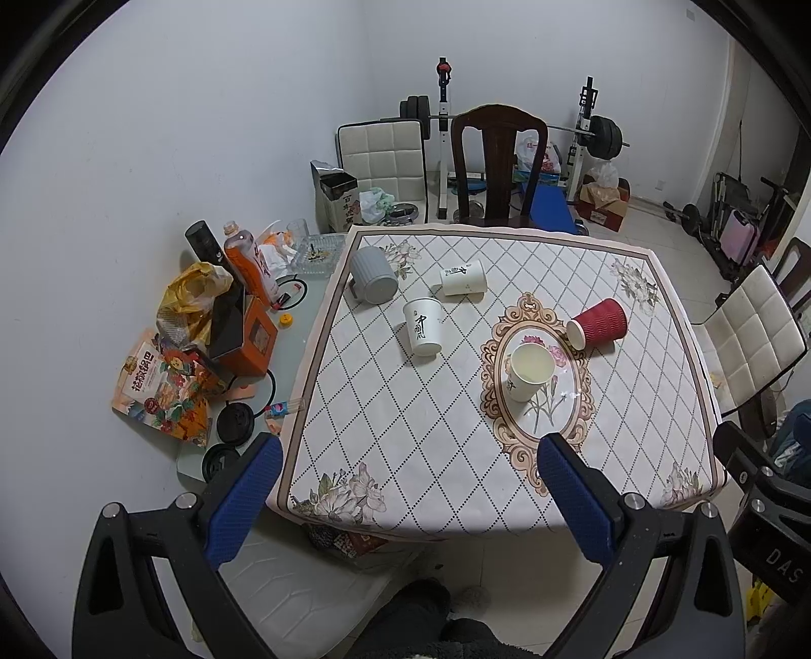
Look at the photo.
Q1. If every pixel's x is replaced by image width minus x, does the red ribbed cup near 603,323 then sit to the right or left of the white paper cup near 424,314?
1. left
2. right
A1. 1

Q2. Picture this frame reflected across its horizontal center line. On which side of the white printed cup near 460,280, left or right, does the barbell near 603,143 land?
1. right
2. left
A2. 1

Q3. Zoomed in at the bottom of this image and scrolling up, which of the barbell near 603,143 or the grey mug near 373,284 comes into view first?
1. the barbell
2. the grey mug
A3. 2

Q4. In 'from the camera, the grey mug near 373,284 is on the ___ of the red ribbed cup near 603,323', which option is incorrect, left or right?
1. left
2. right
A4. 2

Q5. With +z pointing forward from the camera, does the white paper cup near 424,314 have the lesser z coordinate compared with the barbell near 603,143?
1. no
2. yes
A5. 2

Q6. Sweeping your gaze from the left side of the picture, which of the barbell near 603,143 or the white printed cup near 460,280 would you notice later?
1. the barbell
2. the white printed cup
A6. 1

